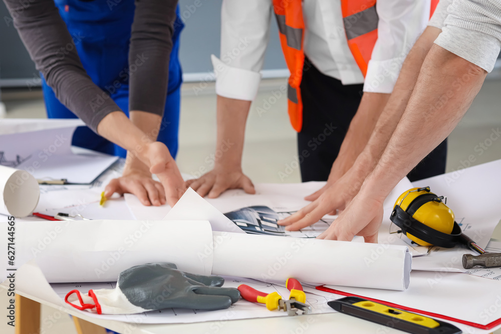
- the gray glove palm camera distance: 95 cm
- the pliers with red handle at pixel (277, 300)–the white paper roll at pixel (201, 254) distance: 14 cm
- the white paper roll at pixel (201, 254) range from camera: 104 cm
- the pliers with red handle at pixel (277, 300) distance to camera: 97 cm
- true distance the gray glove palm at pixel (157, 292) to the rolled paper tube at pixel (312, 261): 24 cm
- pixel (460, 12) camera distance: 105 cm
